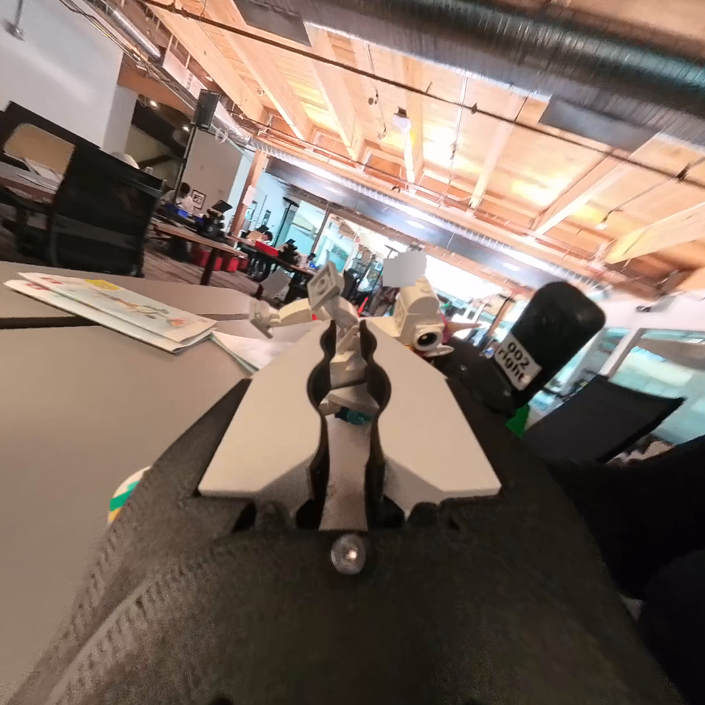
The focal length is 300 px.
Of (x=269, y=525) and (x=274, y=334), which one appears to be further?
(x=274, y=334)

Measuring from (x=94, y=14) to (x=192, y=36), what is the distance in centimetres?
118.9

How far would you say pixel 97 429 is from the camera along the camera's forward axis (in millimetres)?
194

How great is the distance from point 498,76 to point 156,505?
2.928 meters

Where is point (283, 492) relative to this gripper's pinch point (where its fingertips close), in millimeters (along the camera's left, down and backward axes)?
(15, 46, 87)

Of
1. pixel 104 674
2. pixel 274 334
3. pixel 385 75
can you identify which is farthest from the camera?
pixel 385 75

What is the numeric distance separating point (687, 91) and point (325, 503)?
2.844m

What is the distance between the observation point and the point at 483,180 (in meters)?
4.424

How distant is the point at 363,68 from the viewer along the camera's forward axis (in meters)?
3.723

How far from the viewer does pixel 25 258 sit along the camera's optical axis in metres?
2.286

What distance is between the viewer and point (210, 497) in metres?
0.063

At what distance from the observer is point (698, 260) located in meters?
4.074

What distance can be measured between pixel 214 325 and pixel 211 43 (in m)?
6.423

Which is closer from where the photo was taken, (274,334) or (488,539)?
(488,539)

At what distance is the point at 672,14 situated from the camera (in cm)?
196.9

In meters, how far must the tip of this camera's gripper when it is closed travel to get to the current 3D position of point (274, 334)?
0.448

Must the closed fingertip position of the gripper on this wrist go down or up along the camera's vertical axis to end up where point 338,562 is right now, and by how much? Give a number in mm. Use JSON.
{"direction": "down", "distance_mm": 51}

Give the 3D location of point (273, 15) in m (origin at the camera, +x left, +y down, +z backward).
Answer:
(0.653, -2.793, -2.453)

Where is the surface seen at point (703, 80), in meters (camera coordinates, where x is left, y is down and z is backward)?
(-1.903, -1.476, -1.604)

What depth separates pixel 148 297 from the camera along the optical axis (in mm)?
457

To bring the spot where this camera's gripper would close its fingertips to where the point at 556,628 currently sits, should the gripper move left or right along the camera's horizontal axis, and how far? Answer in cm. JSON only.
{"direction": "right", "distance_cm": 2.9}

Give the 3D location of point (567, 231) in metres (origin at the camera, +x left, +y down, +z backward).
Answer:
(-3.536, -1.984, -4.864)

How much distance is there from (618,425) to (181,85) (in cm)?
709.8

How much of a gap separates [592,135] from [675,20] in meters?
0.795

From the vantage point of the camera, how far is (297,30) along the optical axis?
2.482 meters

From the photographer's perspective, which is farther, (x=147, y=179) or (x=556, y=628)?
(x=147, y=179)

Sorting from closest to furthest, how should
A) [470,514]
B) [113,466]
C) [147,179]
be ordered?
1. [470,514]
2. [113,466]
3. [147,179]
